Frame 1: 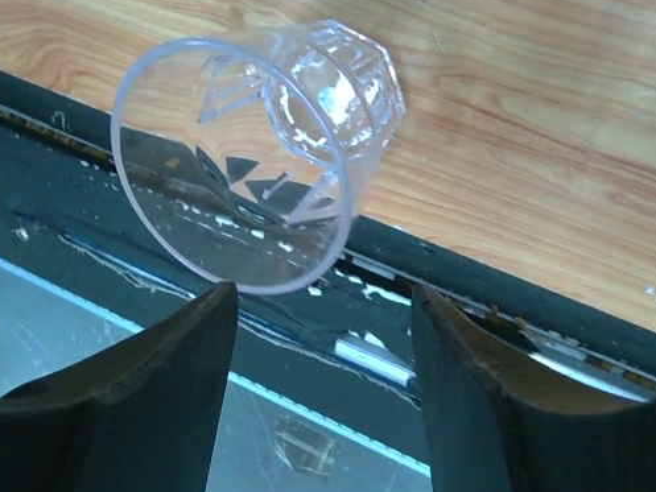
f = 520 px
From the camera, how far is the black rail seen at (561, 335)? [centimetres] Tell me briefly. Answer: Looks like 25.3 centimetres.
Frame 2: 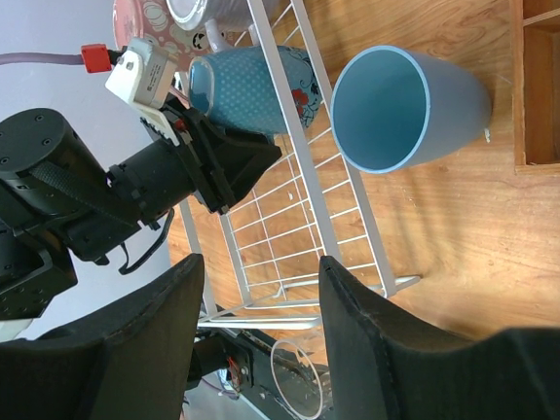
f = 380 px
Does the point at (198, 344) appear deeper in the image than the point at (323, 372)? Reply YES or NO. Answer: YES
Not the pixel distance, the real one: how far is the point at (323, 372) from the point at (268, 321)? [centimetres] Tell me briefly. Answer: Around 22.6 centimetres, point to point.
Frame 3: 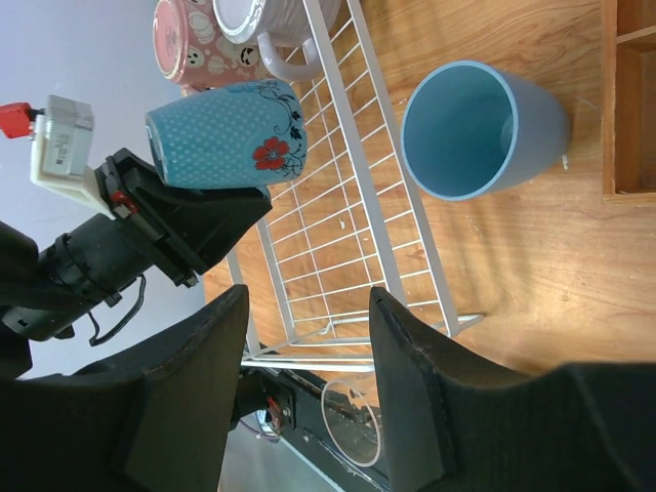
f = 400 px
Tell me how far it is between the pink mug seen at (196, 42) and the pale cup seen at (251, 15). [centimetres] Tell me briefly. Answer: That's roughly 8.0 centimetres.
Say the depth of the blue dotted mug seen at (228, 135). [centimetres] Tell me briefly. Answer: Looks like 27.7 centimetres.
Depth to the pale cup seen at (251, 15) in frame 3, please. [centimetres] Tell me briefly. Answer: 32.9 centimetres or so.
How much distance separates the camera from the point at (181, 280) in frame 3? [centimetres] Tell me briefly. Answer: It's about 31.3 centimetres away.
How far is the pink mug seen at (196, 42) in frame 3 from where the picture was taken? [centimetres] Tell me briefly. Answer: That's 37.9 centimetres.
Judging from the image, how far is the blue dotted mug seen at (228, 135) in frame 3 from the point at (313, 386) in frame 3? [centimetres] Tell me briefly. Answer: roughly 43.4 centimetres
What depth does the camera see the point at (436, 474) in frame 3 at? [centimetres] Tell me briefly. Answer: Somewhere near 7.0 centimetres.
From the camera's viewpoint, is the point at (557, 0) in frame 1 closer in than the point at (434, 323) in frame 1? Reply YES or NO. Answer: NO
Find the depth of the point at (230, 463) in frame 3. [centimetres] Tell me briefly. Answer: Maybe 91.8 centimetres.
